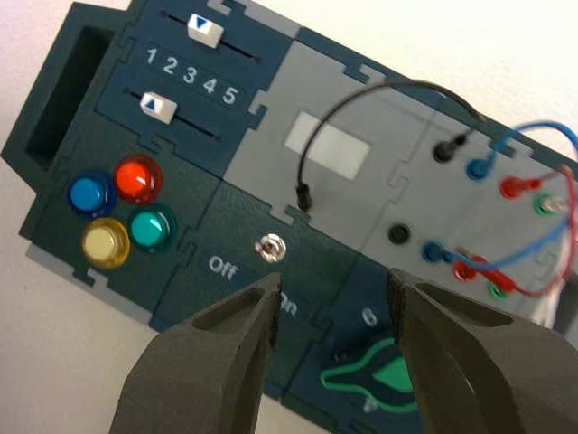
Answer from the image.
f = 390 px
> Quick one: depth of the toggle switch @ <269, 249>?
~9.7 in
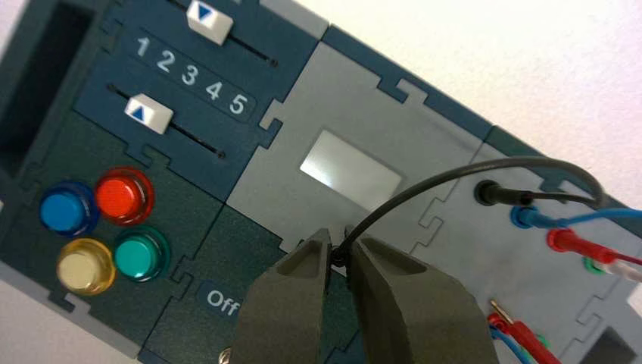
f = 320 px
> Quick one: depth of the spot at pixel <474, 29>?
~9.6 in
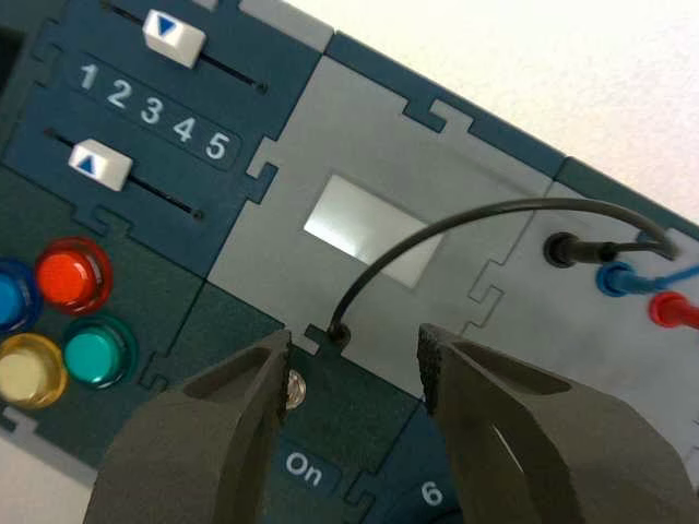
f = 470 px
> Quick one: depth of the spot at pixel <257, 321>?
~7.4 in
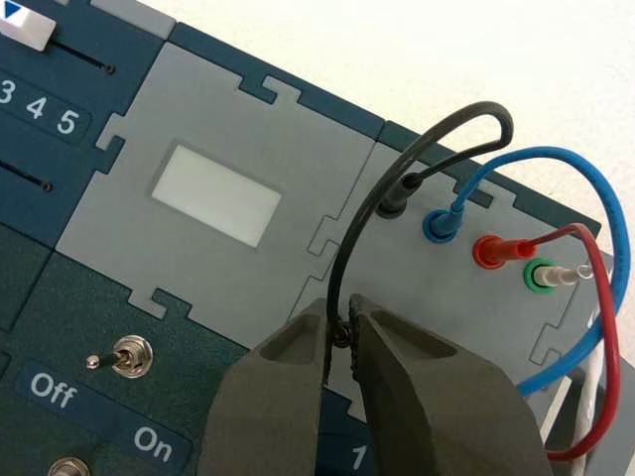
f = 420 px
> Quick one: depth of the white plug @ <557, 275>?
~6.2 in
